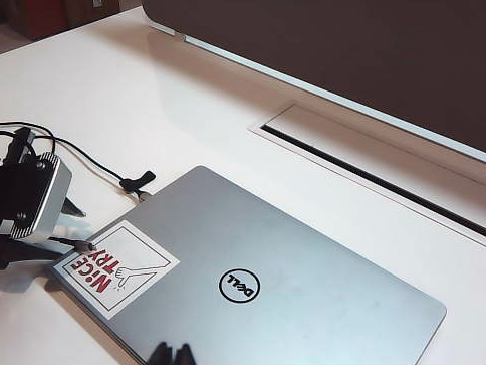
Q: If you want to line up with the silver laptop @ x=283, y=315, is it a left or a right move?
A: Right
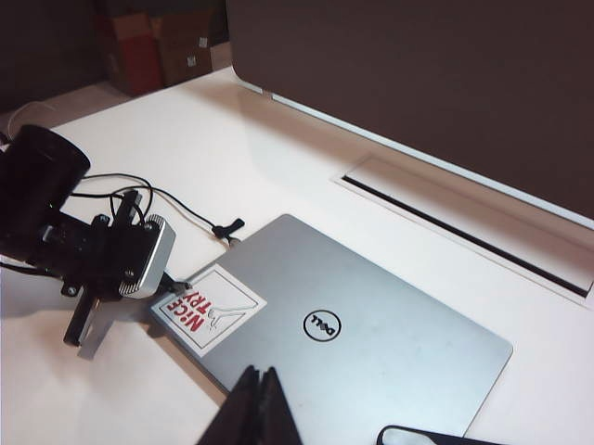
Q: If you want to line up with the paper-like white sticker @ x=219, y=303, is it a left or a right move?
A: Left
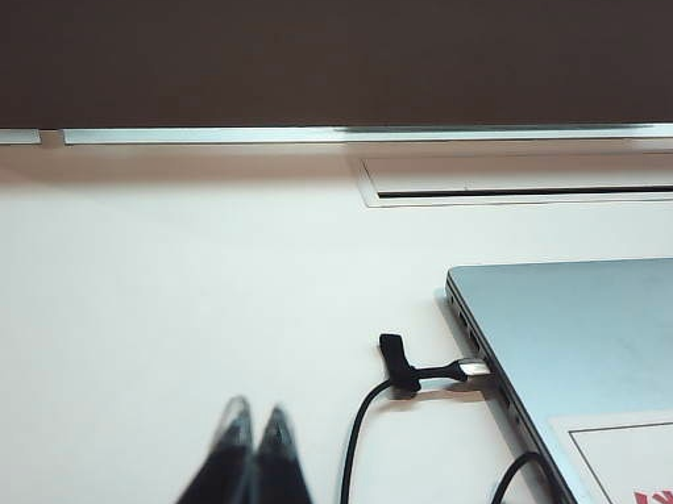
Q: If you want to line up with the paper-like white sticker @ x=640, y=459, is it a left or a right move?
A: Right
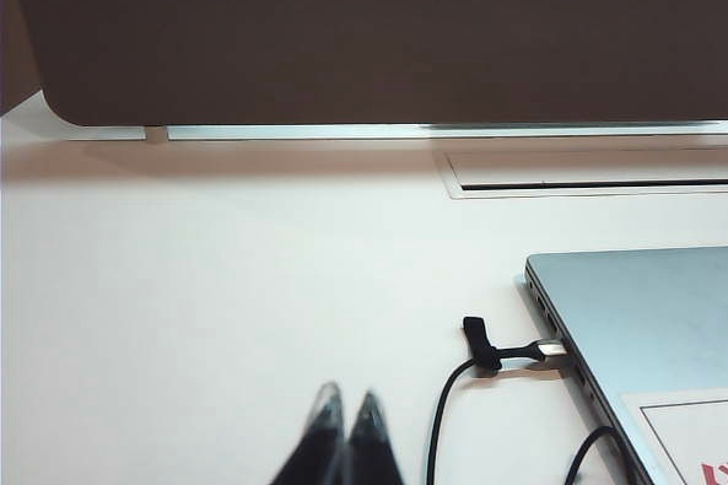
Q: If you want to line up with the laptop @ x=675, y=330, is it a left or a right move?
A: Right
